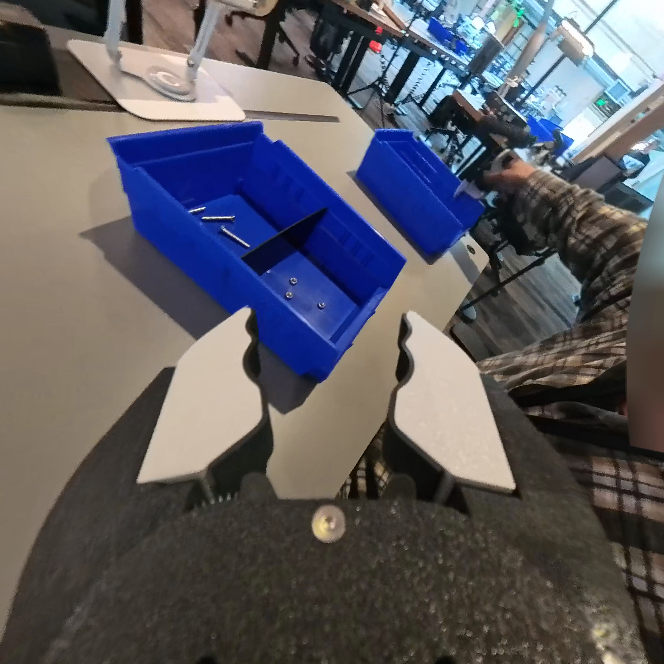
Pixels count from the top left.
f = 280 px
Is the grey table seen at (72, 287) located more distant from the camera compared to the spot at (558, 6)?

No

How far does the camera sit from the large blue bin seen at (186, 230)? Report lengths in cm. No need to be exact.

27

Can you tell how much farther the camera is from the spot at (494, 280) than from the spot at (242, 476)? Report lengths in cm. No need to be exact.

261

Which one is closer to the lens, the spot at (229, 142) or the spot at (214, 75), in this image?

spot at (229, 142)

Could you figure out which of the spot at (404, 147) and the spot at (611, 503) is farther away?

spot at (404, 147)

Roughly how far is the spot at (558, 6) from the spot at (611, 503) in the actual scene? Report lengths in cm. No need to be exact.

702

